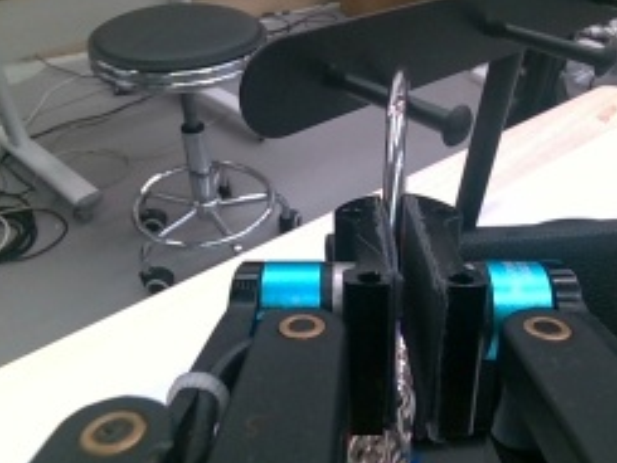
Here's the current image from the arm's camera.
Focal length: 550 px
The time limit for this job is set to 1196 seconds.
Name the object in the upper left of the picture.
It is a round stool with a black seat and a chrome base on casters.

How much further away from here is the spot at pixel (13,320) than the black hook rack located at (467,33)? I need it in feet.
3.2

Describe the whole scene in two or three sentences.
A black gripper with bright blue cylindrical parts holds a shiny metal item between its jaws, in front of a black rack with pegs. The rack stands on a light-coloured table. Beyond the table, a round stool on casters sits on a grey floor with loose cables nearby.

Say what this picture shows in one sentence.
It shows a robotic gripper holding a shiny metal object near a black rack with pegs on a pale tabletop.

please estimate depth for the spot at pixel (144,154)
I need it in feet.
5.4

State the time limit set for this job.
The time limit is 1196 seconds.

